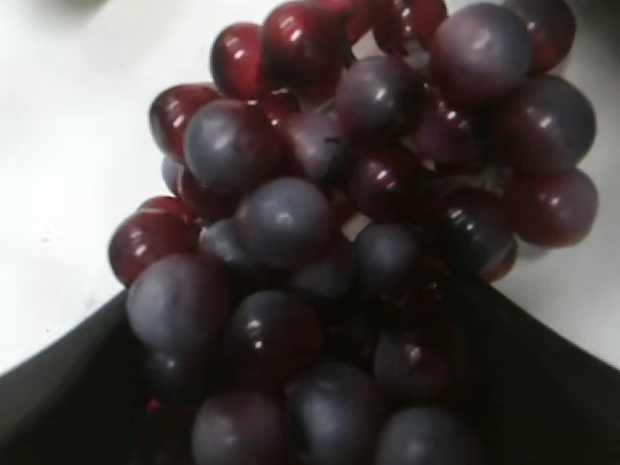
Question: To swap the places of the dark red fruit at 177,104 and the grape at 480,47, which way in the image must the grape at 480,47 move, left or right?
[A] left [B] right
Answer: [A]

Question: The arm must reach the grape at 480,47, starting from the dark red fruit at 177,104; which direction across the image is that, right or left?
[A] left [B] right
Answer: [B]

